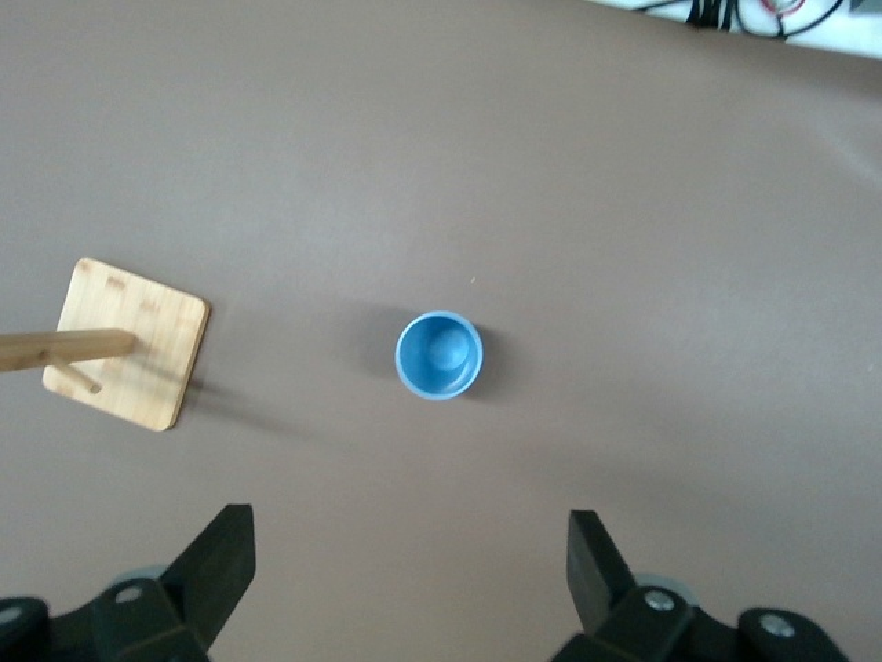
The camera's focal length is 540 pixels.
### How big is the sideways gap from the hand to the light blue cup at (438, 350), and which way? In inches, please.
0.1 to the right

### Looking down the gripper's axis, how far ahead of the tips is the light blue cup at (438, 350)? In inches, please. Leave out the unit.
16.8

